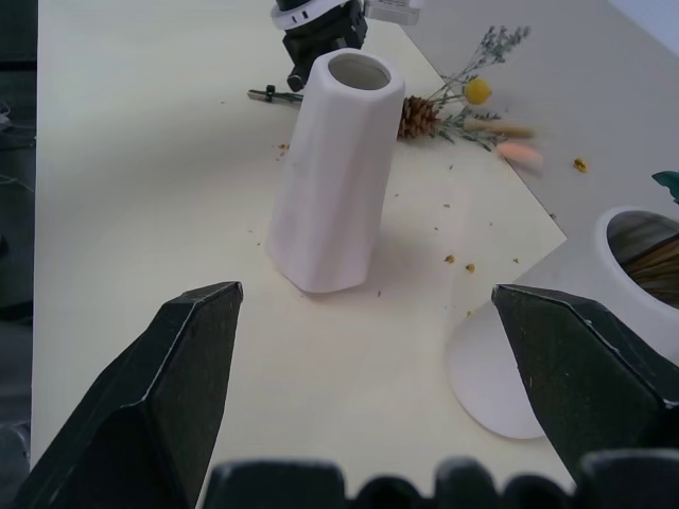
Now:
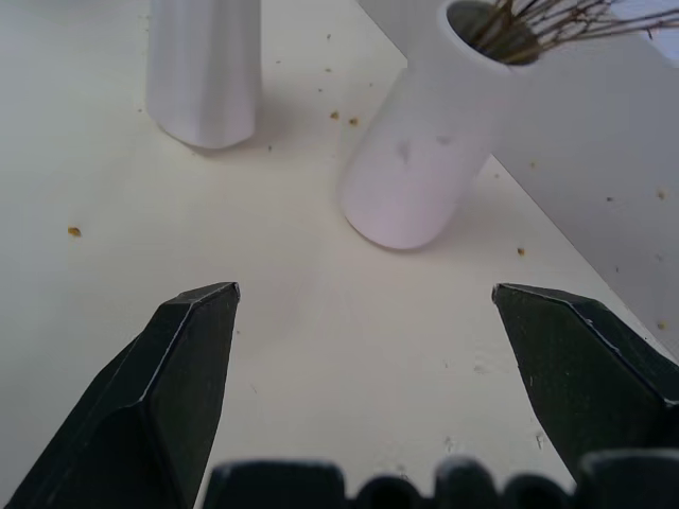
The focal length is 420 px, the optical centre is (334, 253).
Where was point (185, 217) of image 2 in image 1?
[284, 368]
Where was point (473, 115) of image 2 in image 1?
hidden
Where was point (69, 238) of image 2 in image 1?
hidden
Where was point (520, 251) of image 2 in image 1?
hidden
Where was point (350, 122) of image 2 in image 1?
[466, 268]
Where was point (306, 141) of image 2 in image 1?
[416, 288]
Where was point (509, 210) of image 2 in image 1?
hidden
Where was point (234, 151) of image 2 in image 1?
[343, 294]
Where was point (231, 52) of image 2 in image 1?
[357, 220]
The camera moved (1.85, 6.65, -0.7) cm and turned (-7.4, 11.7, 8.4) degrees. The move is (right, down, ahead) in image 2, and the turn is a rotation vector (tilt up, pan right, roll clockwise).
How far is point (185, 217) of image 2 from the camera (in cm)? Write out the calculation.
In image 1: (284, 368)
Lens distortion: small
Corrected for the turn = (284, 368) rotated by (7.4, -11.7, -8.4) degrees = (211, 327)
Parallax in y = 327 - 217 = 110 px
Pixels from centre = 327 - 253 = 74 px
Depth = (focal length × move down - pixels from centre × move ahead) / parallax = (420 × 6.65 - 74 × (-0.7)) / 110 = (2793 - (-51.8)) / 110 = 2844.8 / 110 = 25.9 cm
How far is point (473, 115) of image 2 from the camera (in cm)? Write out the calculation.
In image 1: hidden, so can't triangulate
Depth by eye ≈ 20.0 cm
